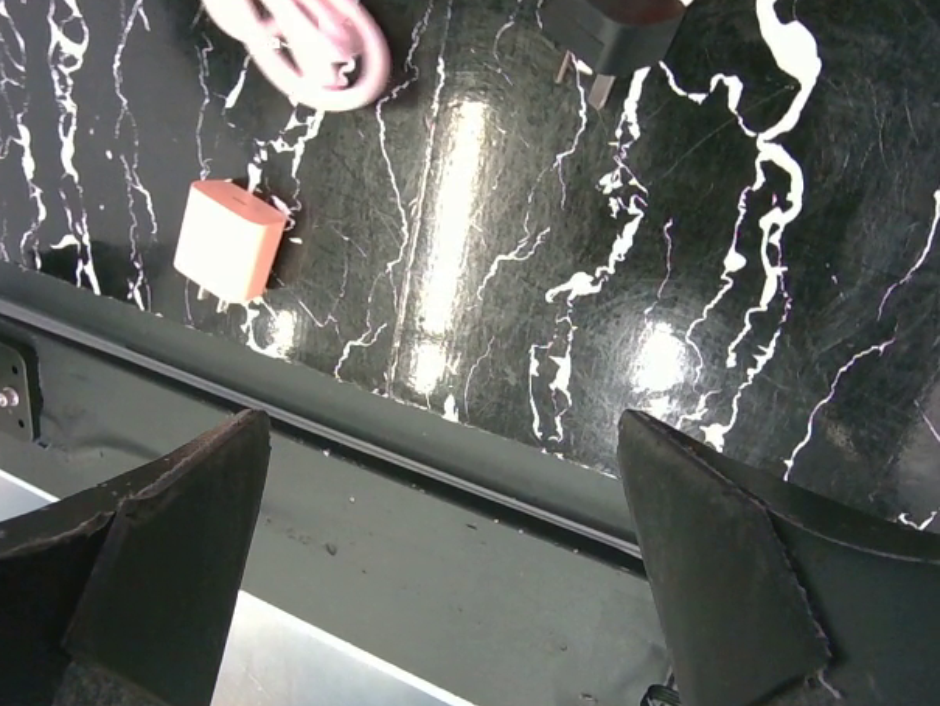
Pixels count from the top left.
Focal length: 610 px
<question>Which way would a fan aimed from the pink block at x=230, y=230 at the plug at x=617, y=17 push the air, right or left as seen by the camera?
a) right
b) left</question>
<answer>a</answer>
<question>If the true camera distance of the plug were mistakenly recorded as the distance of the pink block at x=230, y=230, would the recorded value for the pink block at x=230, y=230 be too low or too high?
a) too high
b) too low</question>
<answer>b</answer>
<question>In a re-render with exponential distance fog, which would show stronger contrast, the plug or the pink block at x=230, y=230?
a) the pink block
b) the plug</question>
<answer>b</answer>
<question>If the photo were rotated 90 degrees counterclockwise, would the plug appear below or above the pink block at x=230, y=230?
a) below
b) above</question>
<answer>b</answer>
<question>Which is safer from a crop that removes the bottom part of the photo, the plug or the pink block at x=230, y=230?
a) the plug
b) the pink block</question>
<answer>a</answer>
